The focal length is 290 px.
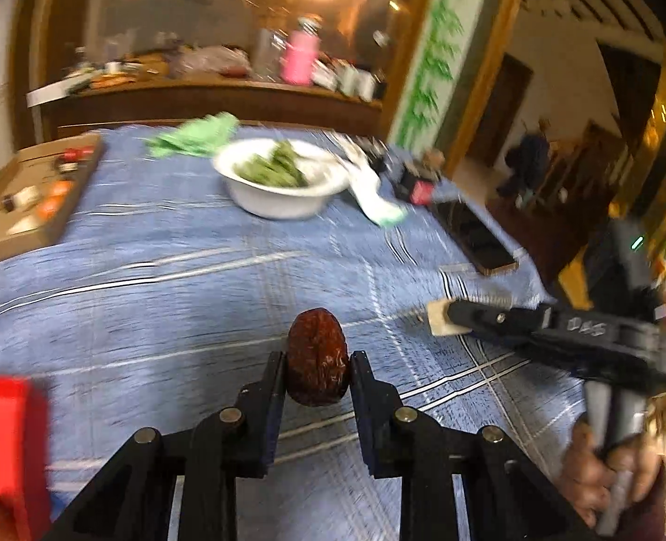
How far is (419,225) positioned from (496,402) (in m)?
0.25

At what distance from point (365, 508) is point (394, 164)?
517mm

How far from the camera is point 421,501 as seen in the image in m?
0.04

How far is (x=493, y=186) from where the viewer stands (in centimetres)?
324.2

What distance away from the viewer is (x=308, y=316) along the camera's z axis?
5.05 inches

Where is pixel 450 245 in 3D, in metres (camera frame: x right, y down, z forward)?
(0.156, -0.034, 0.361)

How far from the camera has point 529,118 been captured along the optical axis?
3.32m

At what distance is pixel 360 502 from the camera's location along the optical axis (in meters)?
0.13

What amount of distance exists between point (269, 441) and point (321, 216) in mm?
274

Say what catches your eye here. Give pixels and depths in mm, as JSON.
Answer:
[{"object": "red date", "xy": [317, 357], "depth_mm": 112}]

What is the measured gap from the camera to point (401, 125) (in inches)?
33.32

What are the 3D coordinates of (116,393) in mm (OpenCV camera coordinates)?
(-138, 78, 132)

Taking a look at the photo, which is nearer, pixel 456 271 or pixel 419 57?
pixel 456 271

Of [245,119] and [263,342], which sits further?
[245,119]

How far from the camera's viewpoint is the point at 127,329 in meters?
0.17

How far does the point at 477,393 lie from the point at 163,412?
234 millimetres

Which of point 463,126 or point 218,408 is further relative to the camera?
point 463,126

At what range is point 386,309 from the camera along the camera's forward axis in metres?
0.25
